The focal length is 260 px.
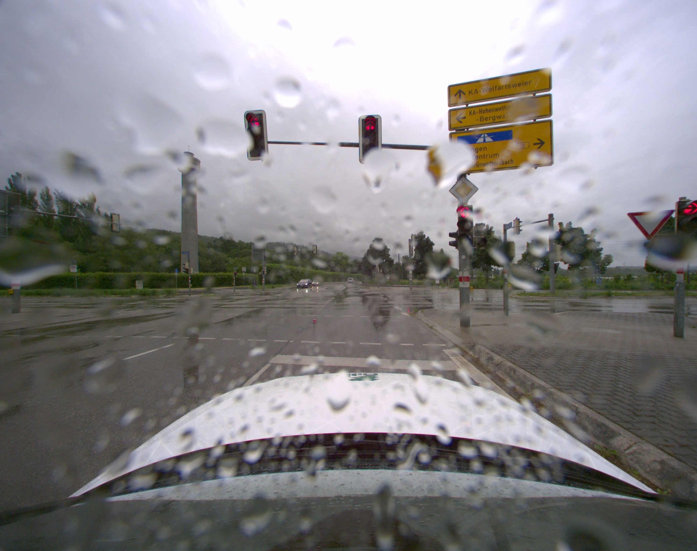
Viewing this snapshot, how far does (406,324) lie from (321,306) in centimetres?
663

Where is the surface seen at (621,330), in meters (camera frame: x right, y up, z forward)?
(7.15, -1.50, 6.96)

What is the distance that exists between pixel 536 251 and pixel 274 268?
4999cm

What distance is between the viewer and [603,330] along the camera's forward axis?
6.98 m

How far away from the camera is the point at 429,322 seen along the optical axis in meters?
8.26

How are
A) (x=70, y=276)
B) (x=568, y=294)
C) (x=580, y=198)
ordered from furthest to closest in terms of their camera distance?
(x=70, y=276) > (x=568, y=294) > (x=580, y=198)

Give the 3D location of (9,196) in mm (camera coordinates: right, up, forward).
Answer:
(-17325, 3867, 13153)

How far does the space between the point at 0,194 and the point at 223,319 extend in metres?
14.2

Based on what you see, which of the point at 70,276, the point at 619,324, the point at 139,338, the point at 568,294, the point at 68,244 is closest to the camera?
the point at 139,338

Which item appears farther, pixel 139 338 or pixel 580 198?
pixel 580 198

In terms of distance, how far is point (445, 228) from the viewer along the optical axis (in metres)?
7.91

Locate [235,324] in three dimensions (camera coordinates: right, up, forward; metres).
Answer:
(-3.83, -1.61, 8.48)

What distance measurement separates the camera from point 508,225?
9.49m

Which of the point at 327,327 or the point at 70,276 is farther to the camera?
the point at 70,276

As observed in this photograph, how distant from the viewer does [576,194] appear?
23.3 ft

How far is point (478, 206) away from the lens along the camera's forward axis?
24.8 feet

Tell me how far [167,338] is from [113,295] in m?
27.8

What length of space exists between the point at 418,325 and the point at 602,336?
431cm

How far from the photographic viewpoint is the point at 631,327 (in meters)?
7.33

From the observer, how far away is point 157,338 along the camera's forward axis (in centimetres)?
667

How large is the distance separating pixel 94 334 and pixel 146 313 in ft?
16.7

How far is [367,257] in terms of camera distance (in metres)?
53.5

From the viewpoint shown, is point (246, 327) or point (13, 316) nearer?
point (246, 327)
